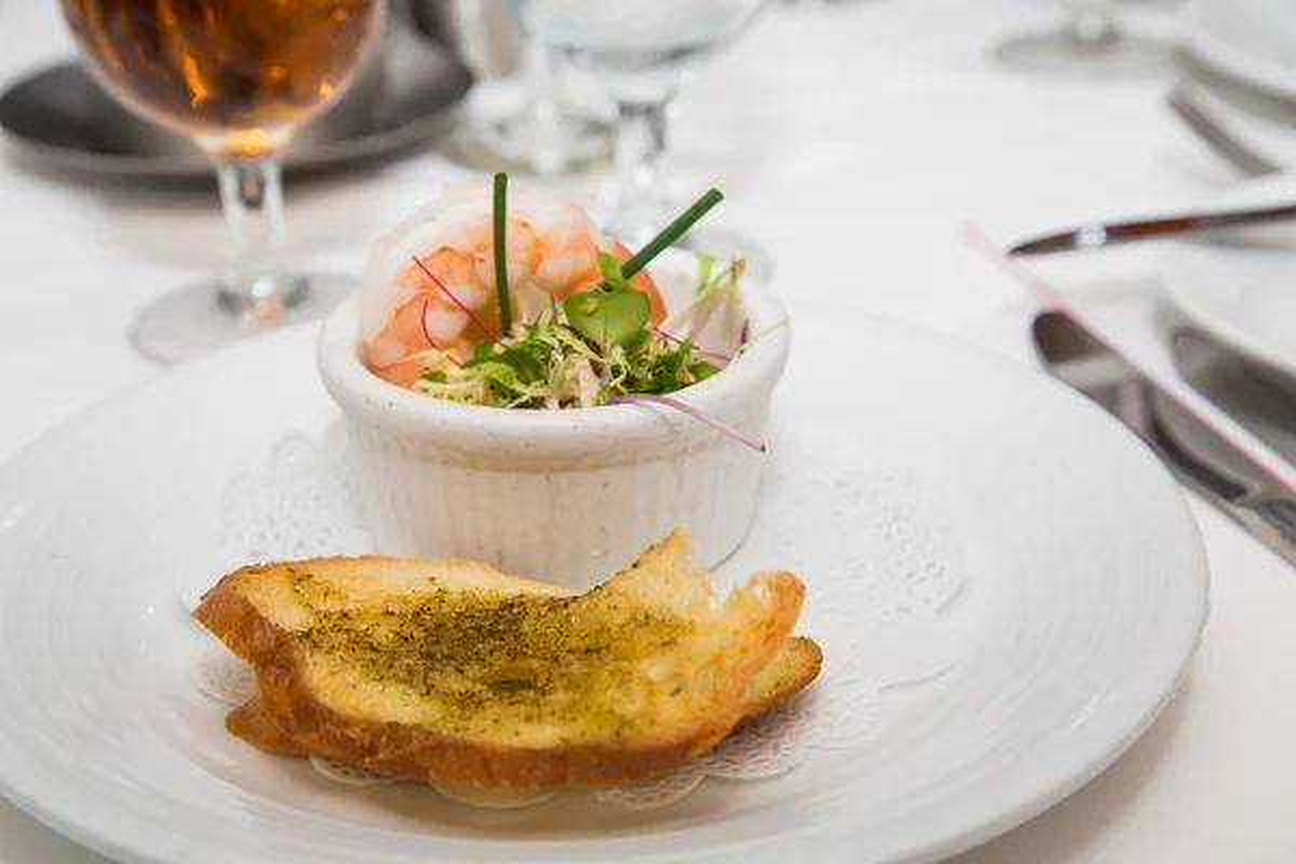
Along its longest axis, how long is the toasted garlic bread slice located at [502, 666] (cm)? 10.2
